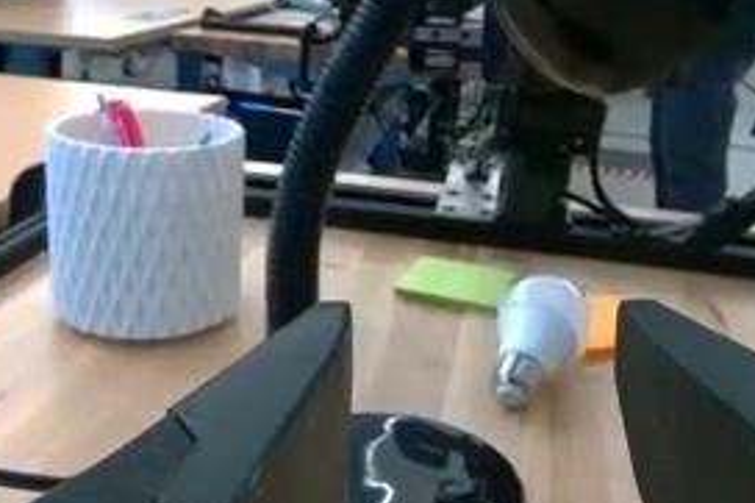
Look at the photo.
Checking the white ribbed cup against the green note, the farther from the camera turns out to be the green note.
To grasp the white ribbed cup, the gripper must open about 4.3 in.
